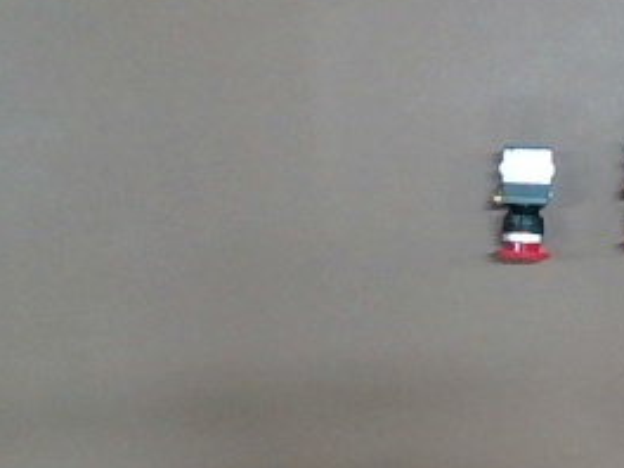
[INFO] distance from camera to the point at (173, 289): 27 inches
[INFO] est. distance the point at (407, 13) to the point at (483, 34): 2 inches
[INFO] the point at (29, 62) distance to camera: 28 inches
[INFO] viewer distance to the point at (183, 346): 27 inches
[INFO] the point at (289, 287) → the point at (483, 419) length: 7 inches
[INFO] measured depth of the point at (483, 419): 26 inches
